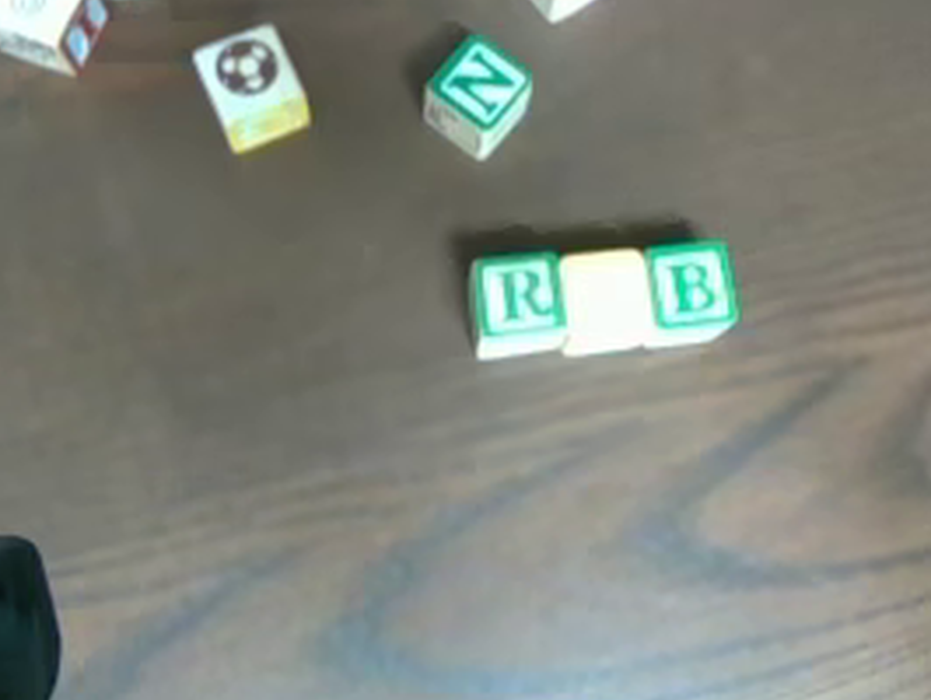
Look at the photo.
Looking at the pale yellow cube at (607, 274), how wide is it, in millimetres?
Around 31 millimetres, I'd say.
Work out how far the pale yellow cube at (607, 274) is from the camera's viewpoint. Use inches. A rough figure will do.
I'd estimate 16 inches.
